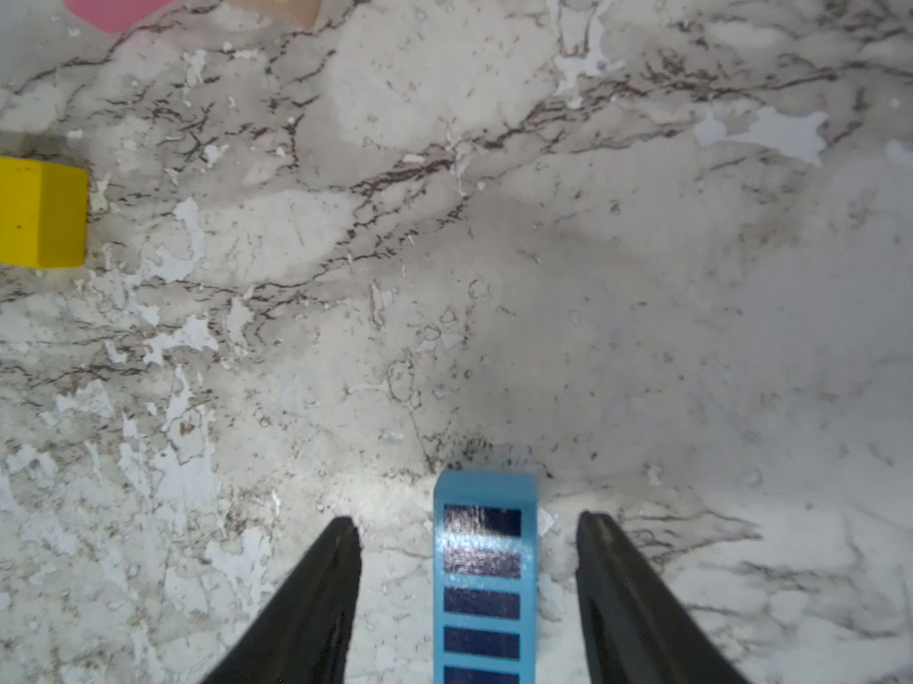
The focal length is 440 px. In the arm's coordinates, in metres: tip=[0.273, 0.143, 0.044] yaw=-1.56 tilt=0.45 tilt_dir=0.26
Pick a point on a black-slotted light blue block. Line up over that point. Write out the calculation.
Black-slotted light blue block: at (483, 583)
Spot straight below the gripper: (469, 502)
Error right in the image ≈ 0.004 m
Error up in the image ≈ -0.020 m
Image right, in the arm's axes = (cos(yaw), sin(yaw)) = (cos(-1.56), sin(-1.56)) = (0.011, -1.000)
Image up, in the arm's axes = (-sin(yaw), cos(yaw)) = (1.000, 0.011)
Move = error right × image right + error up × image up = 0.004 × (0.011, -1.000) + (-0.020) × (1.000, 0.011) = (-0.020, -0.004) m
New position = tip + move = (0.273, 0.143) + (-0.020, -0.004) = (0.253, 0.139) m
Length of the move = √((-0.020)² + (-0.004)²) = 0.02040 m
Already lined up (within 0.02 m)? 0.02040 ≥ 0.02, so no
